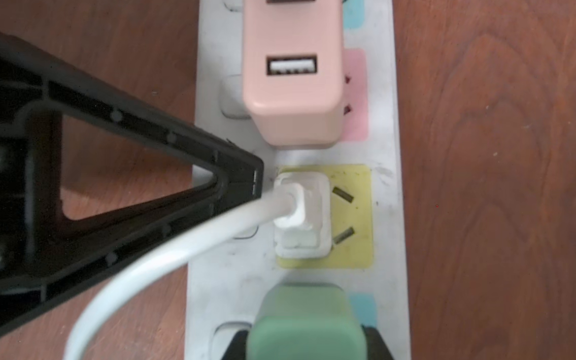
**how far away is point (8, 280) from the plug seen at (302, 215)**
about 7.0 centimeters

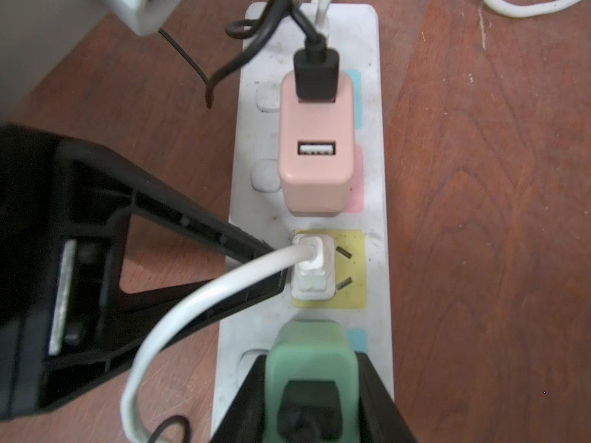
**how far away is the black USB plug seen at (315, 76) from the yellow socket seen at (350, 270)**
about 7.7 centimeters

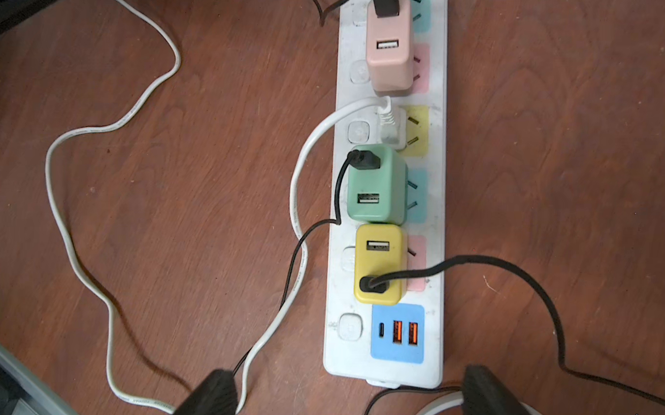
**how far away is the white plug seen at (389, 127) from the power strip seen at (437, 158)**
about 4.0 centimeters

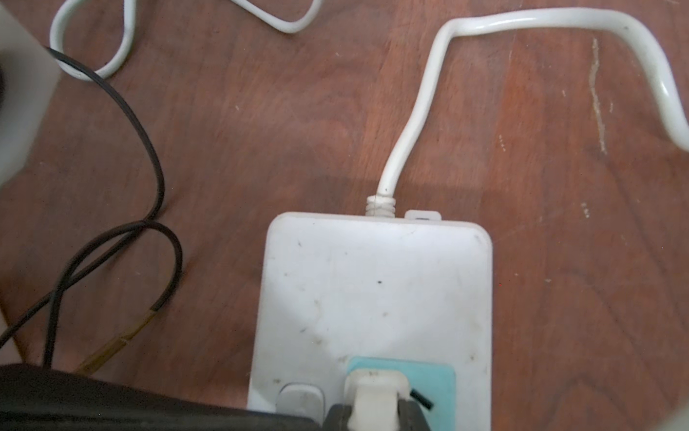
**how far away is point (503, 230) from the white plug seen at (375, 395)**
about 8.5 centimeters

